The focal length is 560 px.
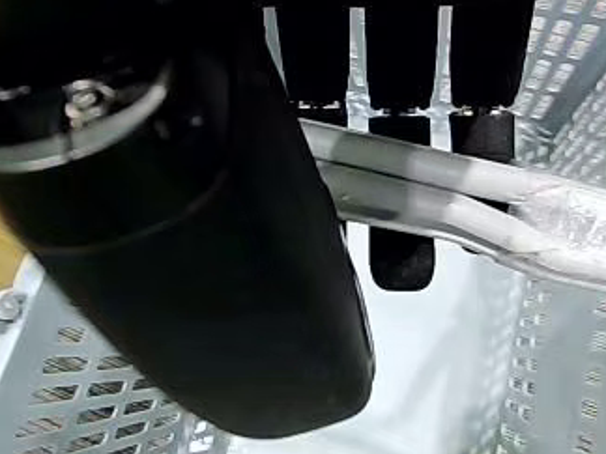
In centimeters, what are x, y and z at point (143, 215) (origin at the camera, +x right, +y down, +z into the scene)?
(-1.6, -0.1, 5.8)

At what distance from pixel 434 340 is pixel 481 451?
3.22 inches

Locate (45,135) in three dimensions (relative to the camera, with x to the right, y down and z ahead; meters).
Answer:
(-0.024, -0.009, 0.054)

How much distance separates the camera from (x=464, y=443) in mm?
392

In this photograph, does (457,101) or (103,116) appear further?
(457,101)

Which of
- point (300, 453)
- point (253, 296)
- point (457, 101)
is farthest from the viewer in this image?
point (300, 453)

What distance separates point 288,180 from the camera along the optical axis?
0.07 meters

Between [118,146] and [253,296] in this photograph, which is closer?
[118,146]

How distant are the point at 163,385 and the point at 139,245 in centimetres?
3.3

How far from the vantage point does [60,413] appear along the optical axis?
0.30m

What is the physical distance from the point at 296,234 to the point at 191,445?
1.206 ft

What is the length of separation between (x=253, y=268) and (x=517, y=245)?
0.138 feet

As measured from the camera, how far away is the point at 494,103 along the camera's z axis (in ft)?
0.40

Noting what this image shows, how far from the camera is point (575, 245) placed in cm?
8.3

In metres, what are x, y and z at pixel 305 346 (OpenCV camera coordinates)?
(0.001, 0.017, 0.086)

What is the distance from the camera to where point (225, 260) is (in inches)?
2.61

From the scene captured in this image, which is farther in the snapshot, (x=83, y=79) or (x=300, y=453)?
(x=300, y=453)

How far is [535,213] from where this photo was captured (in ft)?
0.28

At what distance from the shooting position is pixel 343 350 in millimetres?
94

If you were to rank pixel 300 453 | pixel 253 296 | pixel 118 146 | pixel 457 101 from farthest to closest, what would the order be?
pixel 300 453 > pixel 457 101 > pixel 253 296 > pixel 118 146

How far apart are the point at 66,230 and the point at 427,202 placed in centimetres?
5.2

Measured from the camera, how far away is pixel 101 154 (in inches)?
2.06

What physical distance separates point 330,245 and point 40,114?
0.04 m
